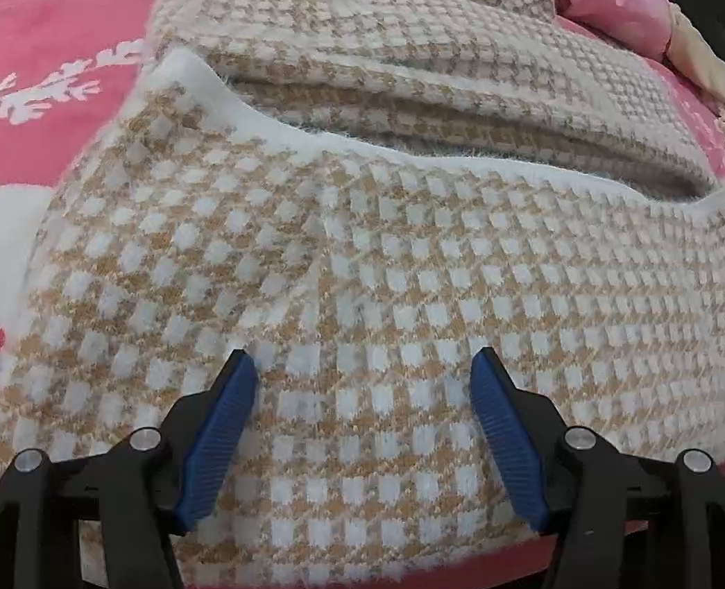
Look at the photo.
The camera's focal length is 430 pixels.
which is nearer, the tan-and-white houndstooth knit garment located at column 430, row 254 or the spot at column 220, row 347
the spot at column 220, row 347
Less than 7 centimeters between the lens and the spot at column 382, row 251?
no
How far back from the lens is the spot at column 523, row 351? Use centimeters.
approximately 13.4 centimeters
